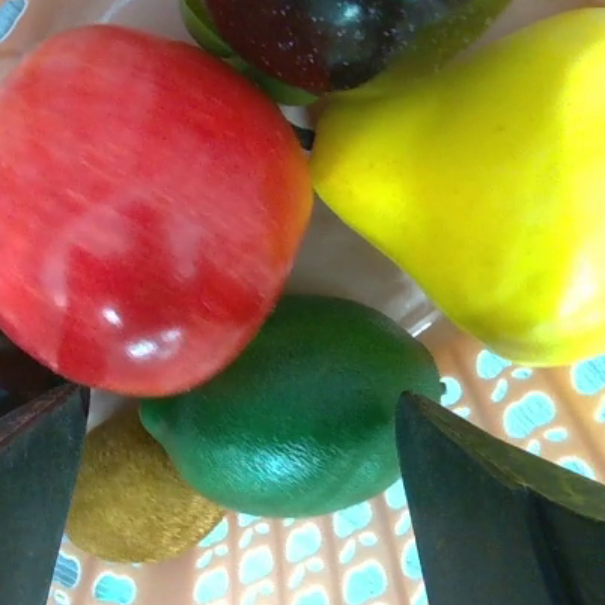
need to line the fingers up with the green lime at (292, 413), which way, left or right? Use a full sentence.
With respect to the fingers, the green lime at (292, 413) is located on the right.
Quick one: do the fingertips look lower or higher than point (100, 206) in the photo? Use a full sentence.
In the photo, the fingertips appear lower than point (100, 206).
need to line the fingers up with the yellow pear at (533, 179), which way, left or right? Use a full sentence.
With respect to the fingers, the yellow pear at (533, 179) is located on the right.
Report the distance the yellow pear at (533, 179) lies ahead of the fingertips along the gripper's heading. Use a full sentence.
The yellow pear at (533, 179) lies ahead of the gripper tips, along the gripper axis, by 0.7 in.
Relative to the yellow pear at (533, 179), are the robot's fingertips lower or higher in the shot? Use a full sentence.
The robot's fingertips are lower in the shot.
